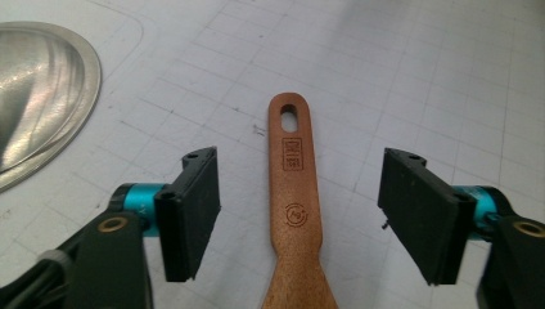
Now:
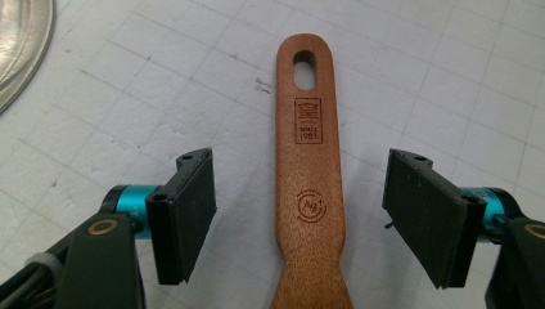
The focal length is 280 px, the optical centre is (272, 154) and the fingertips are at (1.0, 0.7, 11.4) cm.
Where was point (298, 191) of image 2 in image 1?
[286, 204]
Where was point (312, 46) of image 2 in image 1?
[294, 101]
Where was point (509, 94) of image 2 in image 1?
[441, 133]
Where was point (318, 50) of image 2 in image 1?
[298, 104]
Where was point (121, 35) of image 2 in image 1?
[151, 95]
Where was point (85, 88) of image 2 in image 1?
[123, 133]
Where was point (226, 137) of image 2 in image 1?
[231, 168]
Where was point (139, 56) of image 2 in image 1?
[164, 109]
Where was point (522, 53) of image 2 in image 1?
[448, 104]
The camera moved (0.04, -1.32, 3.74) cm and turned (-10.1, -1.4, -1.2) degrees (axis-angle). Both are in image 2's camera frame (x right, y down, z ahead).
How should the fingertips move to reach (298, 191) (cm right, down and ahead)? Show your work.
Match in image 1: (286, 204)
Lens distortion: small
Without the rotation = (286, 204) rotated by (10.1, 1.4, 1.2) degrees = (292, 155)
Shift in y = 155 − 191 = -36 px
Pixels from centre = 155 − 154 = 1 px
Depth = (focal length × move down − pixels from centre × move ahead) ÷ shift = (280 × (-1.32) − 1 × 3.74) ÷ (-36) = (-369.6 − 3.74) ÷ (-36) = -373.34 ÷ (-36) = 10.4 cm
Right of the camera = (x − centre x) × depth ÷ focal length = (298 − 272) × 10.4 ÷ 280 = 1.0 cm
Down from the camera = (y − centre y) × depth ÷ focal length = (191 − 154) × 10.4 ÷ 280 = 1.4 cm
Offset = (right, down, depth) − fingertips = (1.0, 1.4, 10.4) − (1.0, 0.7, 11.4) = (0.0, 0.7, -1.0) cm
Between the fingers? yes
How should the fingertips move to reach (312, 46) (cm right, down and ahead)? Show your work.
Match in image 1: (294, 101)
Lens distortion: small
Without the rotation = (294, 101) rotated by (10.1, 1.4, 1.2) degrees = (304, 48)
Shift in x = 304 − 312 = -8 px, too small to triangulate
Depth ≈ 12.3 cm
Right of the camera = (x − centre x) × depth ÷ focal length = (312 − 272) × 12.3 ÷ 280 = 1.8 cm
Down from the camera = (y − centre y) × depth ÷ focal length = (46 − 154) × 12.3 ÷ 280 = -4.7 cm
Offset = (right, down, depth) − fingertips = (1.8, -4.7, 12.3) − (1.0, 0.7, 11.4) = (0.8, -5.4, 0.9) cm
Between the fingers? no
